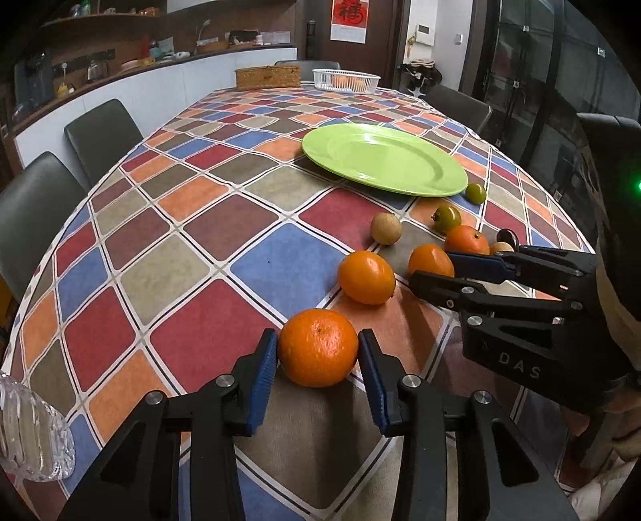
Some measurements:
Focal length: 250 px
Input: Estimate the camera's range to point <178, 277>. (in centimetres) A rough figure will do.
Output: It's 16 centimetres away.
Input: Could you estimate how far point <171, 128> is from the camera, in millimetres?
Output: 433 millimetres, roughly.
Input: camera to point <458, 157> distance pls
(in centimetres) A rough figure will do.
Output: Depth: 36 centimetres.
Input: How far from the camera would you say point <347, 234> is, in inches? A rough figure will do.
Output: 8 inches, roughly.
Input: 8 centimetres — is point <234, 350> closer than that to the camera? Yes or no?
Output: no
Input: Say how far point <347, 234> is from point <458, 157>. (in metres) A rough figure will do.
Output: That's roughly 0.33 metres.
